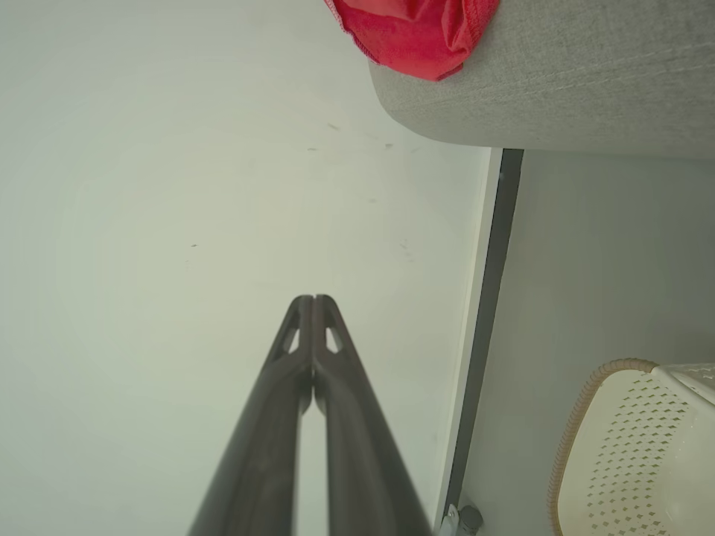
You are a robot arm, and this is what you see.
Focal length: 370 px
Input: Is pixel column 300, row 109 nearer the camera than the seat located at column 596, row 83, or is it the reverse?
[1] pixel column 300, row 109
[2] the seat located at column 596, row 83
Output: [2]
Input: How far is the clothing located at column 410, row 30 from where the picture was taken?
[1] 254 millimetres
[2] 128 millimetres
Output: [1]
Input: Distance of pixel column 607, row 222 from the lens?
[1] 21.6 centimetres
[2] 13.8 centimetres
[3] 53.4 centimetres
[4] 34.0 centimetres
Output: [3]
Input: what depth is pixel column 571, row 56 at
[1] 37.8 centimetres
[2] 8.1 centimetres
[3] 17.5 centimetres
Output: [3]
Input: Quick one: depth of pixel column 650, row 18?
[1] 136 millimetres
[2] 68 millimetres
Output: [1]
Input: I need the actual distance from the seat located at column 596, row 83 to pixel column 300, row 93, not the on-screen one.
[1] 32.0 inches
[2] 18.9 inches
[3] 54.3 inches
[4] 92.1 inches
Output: [2]
